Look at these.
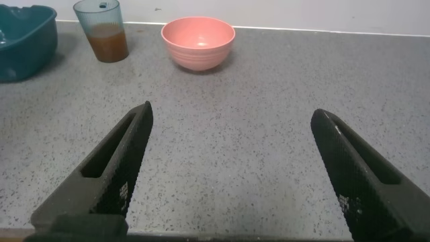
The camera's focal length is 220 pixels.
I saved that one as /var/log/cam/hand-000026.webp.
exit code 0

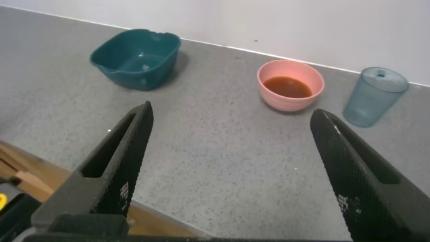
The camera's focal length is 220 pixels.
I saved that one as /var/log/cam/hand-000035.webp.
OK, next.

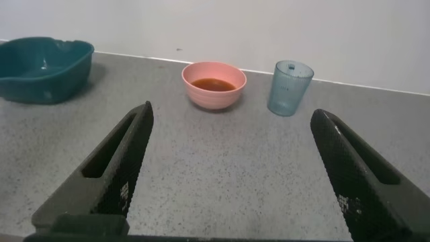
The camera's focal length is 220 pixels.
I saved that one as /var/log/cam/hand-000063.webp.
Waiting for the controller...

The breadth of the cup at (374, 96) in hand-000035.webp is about 8.1 centimeters.
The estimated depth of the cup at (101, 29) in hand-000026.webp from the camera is 42.2 centimeters.
